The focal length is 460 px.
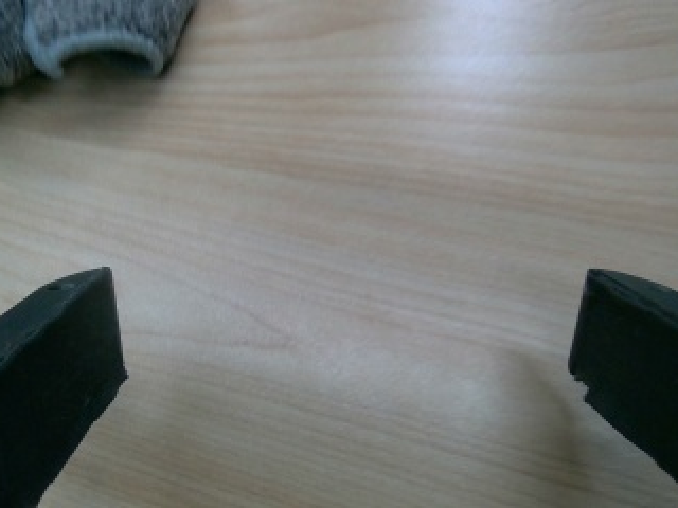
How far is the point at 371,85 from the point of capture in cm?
17.7

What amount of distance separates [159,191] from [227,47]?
7.3 centimetres

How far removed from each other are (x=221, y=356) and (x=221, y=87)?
111mm

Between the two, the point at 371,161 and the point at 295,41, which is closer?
the point at 371,161

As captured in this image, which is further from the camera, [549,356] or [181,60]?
[181,60]

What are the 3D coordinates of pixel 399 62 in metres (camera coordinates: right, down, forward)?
(0.023, -0.074, 0.179)

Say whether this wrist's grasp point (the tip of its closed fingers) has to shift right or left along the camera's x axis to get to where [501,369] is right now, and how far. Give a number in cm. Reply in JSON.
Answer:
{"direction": "right", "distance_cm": 4.5}

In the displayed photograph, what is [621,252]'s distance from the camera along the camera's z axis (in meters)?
0.141

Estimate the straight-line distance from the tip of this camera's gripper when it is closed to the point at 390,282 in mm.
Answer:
37

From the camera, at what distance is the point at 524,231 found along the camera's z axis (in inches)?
5.80

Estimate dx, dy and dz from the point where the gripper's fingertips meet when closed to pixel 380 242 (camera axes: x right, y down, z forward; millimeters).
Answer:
(13, -12, 39)

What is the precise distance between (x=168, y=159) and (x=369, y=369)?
0.111 m

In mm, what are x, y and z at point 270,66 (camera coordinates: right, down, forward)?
(-29, -77, 187)

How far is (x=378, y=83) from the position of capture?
17.7 cm

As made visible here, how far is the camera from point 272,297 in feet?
0.488

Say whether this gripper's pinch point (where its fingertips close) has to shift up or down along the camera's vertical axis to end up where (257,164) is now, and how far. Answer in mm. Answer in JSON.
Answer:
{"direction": "up", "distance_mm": 42}

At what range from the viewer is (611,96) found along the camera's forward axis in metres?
0.164

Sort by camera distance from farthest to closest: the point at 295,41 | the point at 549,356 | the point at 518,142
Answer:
the point at 295,41 > the point at 518,142 > the point at 549,356

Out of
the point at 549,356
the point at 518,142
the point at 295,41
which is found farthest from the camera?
the point at 295,41

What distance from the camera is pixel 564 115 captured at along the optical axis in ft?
0.533

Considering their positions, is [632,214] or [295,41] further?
[295,41]

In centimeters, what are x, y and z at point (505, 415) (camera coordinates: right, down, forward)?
(4.5, 4.4, 12.8)

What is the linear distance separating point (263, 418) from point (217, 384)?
0.060ft

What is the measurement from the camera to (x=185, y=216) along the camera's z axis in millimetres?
165

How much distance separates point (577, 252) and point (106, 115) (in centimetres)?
18.6

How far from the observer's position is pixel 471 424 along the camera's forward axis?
128 mm

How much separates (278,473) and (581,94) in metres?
0.159
